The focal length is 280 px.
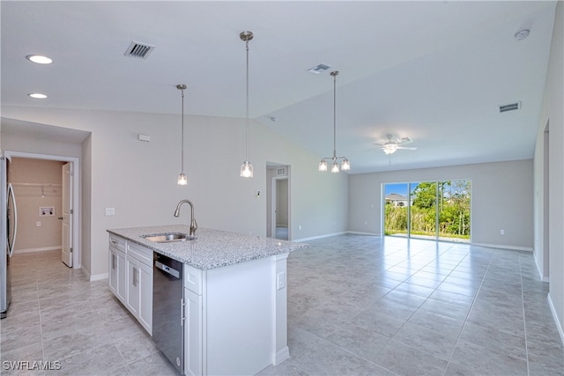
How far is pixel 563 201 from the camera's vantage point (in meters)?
2.52

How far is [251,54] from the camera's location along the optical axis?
2875 mm

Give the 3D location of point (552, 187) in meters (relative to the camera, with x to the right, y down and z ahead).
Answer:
(3.21, -0.01, 3.32)

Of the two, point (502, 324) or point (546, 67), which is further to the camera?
point (546, 67)

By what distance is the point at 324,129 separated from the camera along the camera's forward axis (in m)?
6.81

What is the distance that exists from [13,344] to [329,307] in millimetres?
3140

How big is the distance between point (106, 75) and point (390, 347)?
157 inches

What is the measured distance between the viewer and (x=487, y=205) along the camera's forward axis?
771 cm

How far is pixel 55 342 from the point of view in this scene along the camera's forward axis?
2.57 metres

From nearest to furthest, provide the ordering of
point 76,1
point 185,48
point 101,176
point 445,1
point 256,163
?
point 76,1, point 445,1, point 185,48, point 101,176, point 256,163

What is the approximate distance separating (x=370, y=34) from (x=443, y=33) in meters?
0.78

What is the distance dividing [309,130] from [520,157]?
5.39 metres

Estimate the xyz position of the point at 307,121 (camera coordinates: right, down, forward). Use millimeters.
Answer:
(592, -1557, 6574)

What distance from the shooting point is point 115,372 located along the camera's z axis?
2141 millimetres

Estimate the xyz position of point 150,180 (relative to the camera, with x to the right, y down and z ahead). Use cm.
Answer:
(-236, -14, 499)

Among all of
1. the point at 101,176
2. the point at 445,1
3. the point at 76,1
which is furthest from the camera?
the point at 101,176

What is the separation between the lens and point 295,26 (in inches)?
94.6

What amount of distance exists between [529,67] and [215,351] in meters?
4.98

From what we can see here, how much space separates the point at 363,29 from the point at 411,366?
290cm

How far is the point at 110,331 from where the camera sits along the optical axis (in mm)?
2787

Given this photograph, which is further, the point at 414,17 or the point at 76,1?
the point at 414,17

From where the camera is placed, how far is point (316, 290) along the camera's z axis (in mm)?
4070

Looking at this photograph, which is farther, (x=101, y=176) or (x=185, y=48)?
(x=101, y=176)
